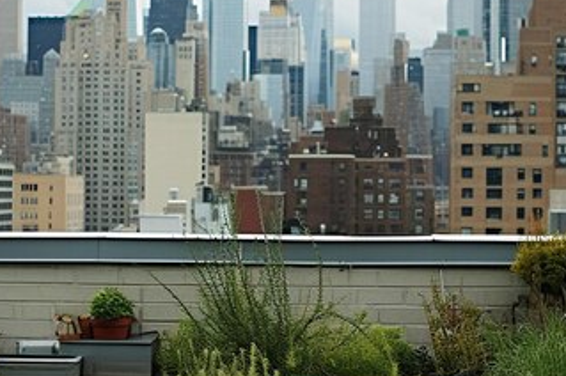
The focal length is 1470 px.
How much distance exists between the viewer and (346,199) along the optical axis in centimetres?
3595

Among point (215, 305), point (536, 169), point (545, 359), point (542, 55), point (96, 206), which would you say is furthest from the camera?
point (542, 55)

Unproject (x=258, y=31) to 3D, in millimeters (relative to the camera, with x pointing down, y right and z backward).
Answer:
(-8031, -1270, -75044)

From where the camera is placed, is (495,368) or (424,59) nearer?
(495,368)

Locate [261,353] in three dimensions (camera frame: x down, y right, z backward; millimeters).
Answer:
(749, -96, -6641)

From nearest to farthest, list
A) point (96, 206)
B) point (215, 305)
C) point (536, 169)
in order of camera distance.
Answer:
point (215, 305) → point (96, 206) → point (536, 169)

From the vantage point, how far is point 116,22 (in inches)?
2644

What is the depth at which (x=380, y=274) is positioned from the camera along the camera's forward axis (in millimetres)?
8092

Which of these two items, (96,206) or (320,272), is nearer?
(320,272)

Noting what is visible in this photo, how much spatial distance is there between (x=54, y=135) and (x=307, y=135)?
1214 centimetres

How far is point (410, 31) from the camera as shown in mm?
69064

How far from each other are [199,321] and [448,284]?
1393 mm

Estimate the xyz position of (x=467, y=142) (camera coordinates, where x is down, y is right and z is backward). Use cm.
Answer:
(-184, 752, -5984)

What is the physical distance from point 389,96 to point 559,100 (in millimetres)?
13629

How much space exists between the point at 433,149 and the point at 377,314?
49.2 m

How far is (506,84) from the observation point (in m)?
65.7

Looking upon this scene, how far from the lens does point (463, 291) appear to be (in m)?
8.05

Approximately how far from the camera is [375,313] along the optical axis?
807 centimetres

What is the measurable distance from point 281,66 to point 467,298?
209ft

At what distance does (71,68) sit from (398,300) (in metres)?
54.5

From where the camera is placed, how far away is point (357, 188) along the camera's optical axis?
35.5 m

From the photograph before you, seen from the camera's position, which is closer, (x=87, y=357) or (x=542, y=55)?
(x=87, y=357)

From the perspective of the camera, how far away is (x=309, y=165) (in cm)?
3843
